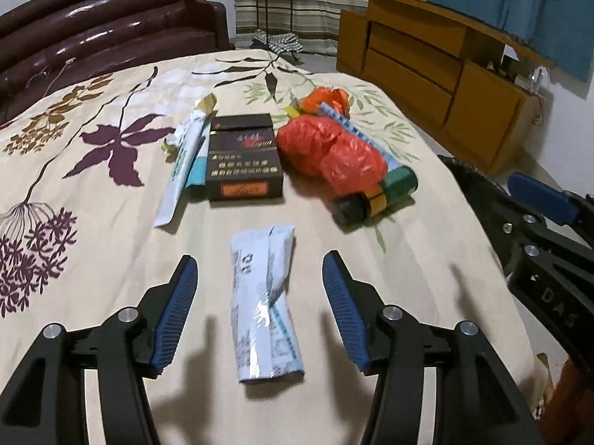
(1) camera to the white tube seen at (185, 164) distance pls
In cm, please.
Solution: Its depth is about 20.2 centimeters.
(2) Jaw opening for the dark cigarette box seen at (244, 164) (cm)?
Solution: Somewhere near 5.4 centimeters.
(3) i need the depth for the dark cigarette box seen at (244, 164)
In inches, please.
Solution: 7.8 inches or so.
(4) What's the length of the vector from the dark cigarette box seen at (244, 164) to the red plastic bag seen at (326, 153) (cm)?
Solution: Around 5.9 centimeters, point to point.
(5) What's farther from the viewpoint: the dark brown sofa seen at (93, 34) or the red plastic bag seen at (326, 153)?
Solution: My answer is the dark brown sofa.
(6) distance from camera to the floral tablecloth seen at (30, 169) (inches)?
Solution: Somewhere near 9.5 inches.
